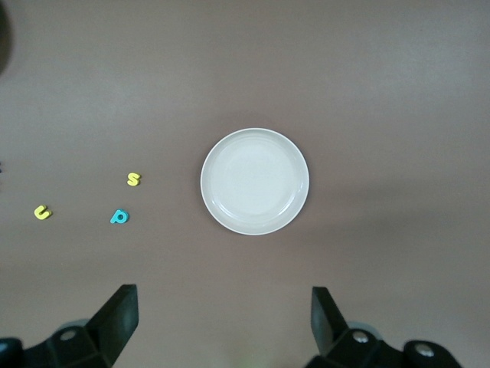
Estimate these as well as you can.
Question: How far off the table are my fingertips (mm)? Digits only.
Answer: 406

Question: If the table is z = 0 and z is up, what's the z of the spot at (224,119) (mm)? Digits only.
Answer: 0

